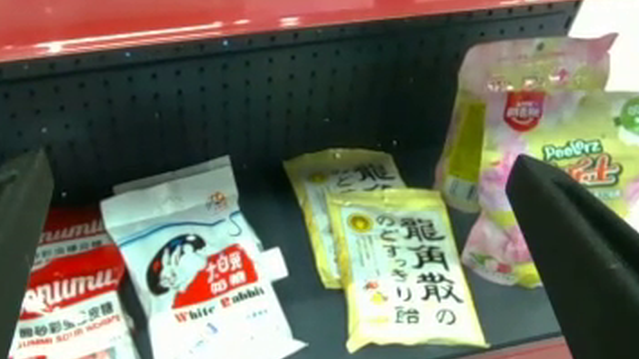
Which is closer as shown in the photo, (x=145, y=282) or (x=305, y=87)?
(x=145, y=282)

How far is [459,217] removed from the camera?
68.1 cm

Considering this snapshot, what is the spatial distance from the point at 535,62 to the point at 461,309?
0.252 m

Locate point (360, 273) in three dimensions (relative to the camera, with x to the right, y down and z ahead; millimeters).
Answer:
(38, 93, 596)

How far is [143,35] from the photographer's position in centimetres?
21.9

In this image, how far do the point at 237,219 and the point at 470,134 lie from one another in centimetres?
25.0

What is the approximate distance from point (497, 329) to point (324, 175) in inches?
9.64

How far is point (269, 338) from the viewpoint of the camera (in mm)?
544

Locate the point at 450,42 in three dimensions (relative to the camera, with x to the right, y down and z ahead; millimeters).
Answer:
(144, -154, 699)

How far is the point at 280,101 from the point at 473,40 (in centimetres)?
23.0

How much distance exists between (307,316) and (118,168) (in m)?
0.272

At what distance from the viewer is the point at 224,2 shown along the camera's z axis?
22.7 cm

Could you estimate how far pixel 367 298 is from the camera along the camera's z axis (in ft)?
1.898

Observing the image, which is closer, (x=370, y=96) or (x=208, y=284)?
(x=208, y=284)

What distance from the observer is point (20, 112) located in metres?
0.569

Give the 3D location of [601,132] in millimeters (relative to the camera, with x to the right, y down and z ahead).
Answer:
(247, -41, 563)

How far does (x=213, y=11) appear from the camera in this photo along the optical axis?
226 mm

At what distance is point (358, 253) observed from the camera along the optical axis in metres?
0.611

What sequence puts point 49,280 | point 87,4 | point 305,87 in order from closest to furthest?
point 87,4 → point 49,280 → point 305,87

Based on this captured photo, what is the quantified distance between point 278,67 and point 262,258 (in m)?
0.208

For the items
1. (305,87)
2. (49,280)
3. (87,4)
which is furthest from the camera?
(305,87)

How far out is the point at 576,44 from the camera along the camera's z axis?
62.3cm
